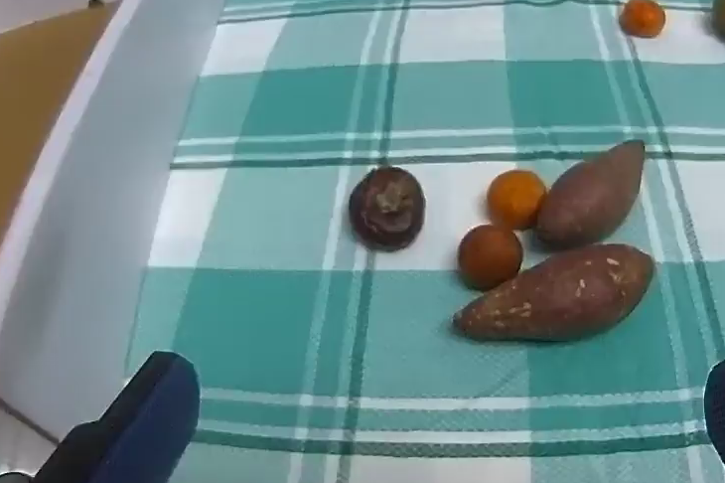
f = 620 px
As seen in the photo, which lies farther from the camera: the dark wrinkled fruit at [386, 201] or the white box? The dark wrinkled fruit is the farther one.
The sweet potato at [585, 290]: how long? It's about 9.3 centimetres long.
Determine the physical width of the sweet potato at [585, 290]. I'd put it at 3.7 centimetres.
